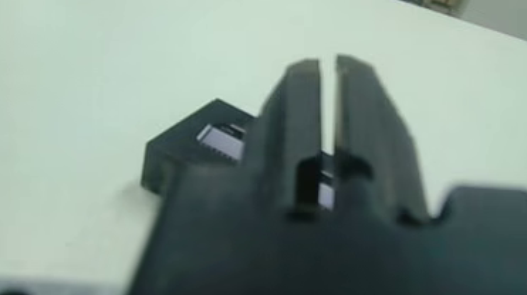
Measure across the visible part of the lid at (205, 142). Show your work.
True size: about 5.8 cm
Edge pixels: (141, 183), (250, 115)
Apparent size = sqrt((250 - 141)^2 + (183 - 115)^2) = 128 px
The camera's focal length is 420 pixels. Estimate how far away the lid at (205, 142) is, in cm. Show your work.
Depth = focal length * true size / apparent size = 420 * 5.8 / 128 = 19.0 cm
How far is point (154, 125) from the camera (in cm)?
22.8
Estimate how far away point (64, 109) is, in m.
0.216
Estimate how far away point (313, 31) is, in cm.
42.1
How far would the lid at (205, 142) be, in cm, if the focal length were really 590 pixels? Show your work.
Depth = focal length * true size / apparent size = 590 * 5.8 / 128 = 26.7 cm
